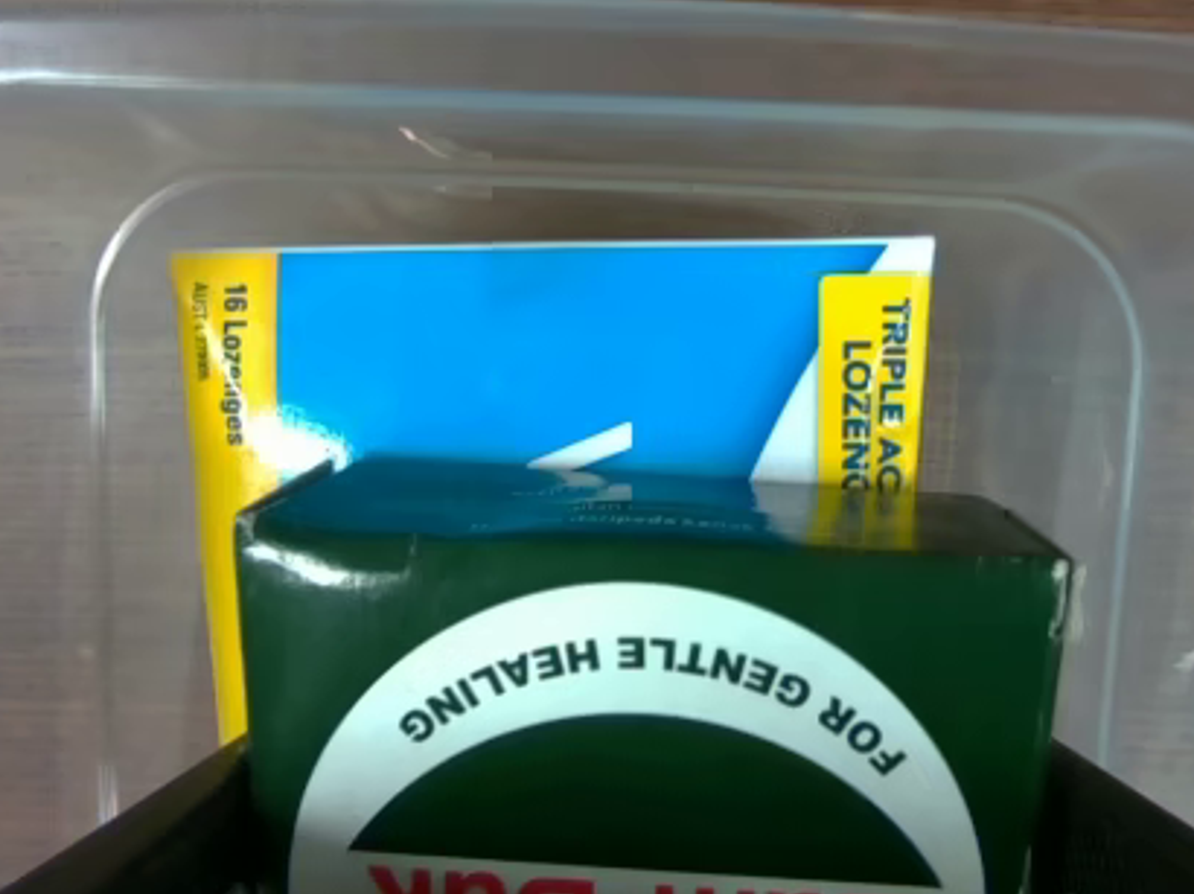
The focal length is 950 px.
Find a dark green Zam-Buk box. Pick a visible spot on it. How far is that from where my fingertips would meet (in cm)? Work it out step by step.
Where the fingertips would meet: at (668, 771), depth ≈ 9.5 cm
Dark green Zam-Buk box: at (656, 703), depth ≈ 7.5 cm
Ahead = object depth - fingertip depth = 7.5 - 9.5 = -2.0 cm
Right of the fingertips ≈ -0.1 cm
Down from the fingertips ≈ -1.3 cm
Straight-line distance = sqrt(ahead^2 + right^2 + down^2) = sqrt((-2.0)^2 + (-0.1)^2 + (-1.3)^2) = 2.4 cm
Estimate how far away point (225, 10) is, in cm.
16.9
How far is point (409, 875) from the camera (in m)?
0.079
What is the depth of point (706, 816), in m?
0.076
